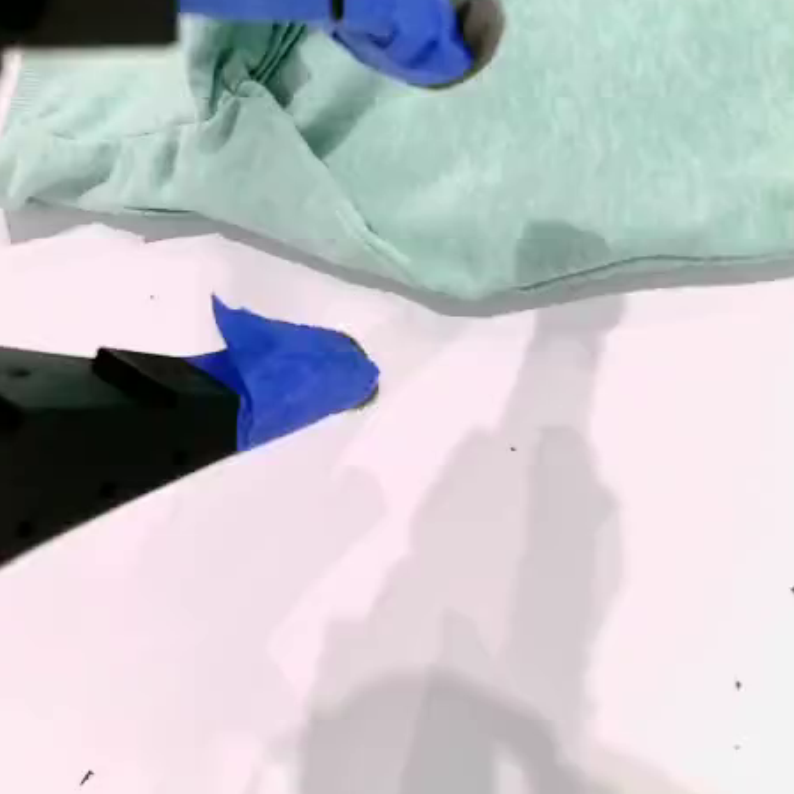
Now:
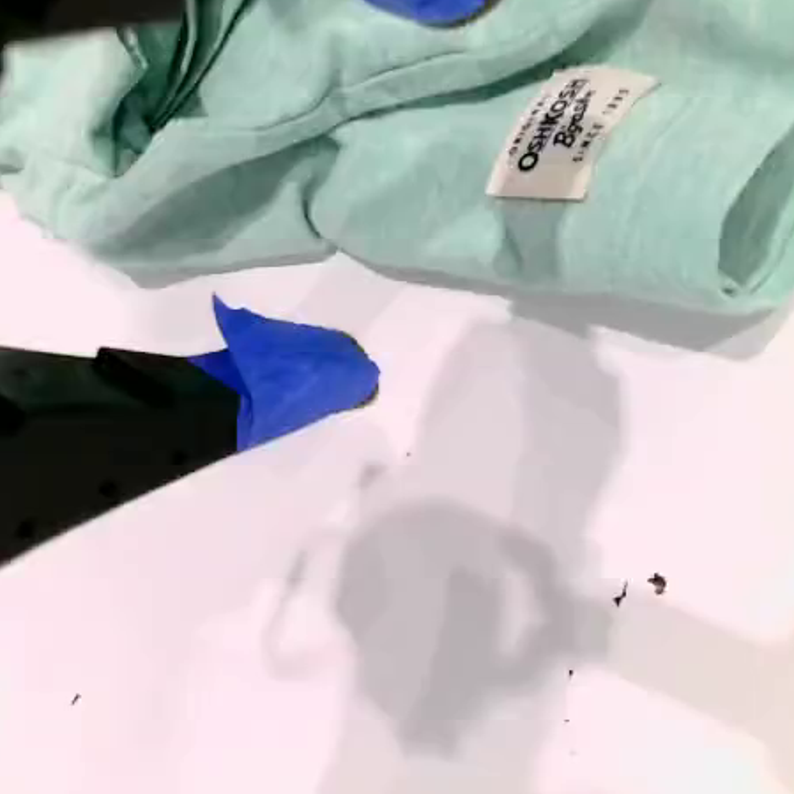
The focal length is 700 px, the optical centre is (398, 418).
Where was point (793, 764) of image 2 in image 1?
out of view
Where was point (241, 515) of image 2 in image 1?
[309, 555]
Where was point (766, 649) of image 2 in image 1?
out of view
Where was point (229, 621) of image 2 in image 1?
[283, 681]
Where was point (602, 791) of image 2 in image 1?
out of view
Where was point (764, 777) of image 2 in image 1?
out of view
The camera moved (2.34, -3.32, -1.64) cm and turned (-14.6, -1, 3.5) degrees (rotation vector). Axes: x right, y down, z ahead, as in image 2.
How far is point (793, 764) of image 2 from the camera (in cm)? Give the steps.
In image 1: out of view, so can't triangulate
Depth ≈ 9.9 cm
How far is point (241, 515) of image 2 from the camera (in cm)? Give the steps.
In image 1: (309, 555)
Lens distortion: small
Without the rotation = (309, 555) rotated by (14.6, 1, -3.5) degrees = (326, 380)
Disparity in y = 380 − 515 = -135 px
Pixels from centre = 380 − 418 = -38 px
Depth = (focal length × move down − pixels from centre × move ahead) ÷ disparity = (700 × (-3.32) − (-38) × (-1.64)) ÷ (-135) = (-2324 − 62.32) ÷ (-135) = -2386.32 ÷ (-135) = 17.7 cm
